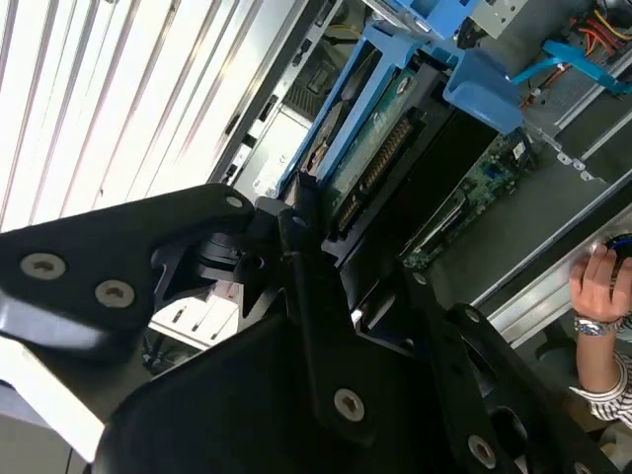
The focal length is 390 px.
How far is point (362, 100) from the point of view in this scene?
0.478 feet

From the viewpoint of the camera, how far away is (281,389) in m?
0.07

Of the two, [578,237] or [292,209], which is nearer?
[292,209]

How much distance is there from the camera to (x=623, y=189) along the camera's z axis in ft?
1.23

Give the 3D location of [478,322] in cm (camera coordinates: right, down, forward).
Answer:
(5.0, 2.6, 11.8)

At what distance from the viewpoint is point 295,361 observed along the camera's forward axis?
73 mm

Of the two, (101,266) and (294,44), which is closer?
(101,266)

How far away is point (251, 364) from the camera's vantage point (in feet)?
0.23

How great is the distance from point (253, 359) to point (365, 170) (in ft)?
0.25

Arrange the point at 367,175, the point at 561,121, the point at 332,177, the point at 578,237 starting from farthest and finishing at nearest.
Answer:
1. the point at 578,237
2. the point at 561,121
3. the point at 332,177
4. the point at 367,175

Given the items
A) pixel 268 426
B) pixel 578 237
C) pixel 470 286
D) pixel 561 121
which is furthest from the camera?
pixel 470 286

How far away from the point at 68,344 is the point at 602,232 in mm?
730

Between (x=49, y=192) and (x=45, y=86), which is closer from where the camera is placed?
(x=45, y=86)

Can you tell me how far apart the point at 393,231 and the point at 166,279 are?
0.236ft

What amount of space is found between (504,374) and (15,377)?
0.11 meters

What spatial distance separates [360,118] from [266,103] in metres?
0.22

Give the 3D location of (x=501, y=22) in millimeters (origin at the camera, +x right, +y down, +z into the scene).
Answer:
(150, -170, 310)

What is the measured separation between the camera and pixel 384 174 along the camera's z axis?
122mm

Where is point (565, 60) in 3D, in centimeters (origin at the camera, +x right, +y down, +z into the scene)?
(21.1, -14.7, 32.5)

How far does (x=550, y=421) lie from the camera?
88 millimetres

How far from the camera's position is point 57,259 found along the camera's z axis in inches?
2.70

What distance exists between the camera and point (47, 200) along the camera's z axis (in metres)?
0.60

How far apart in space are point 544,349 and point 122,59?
948mm
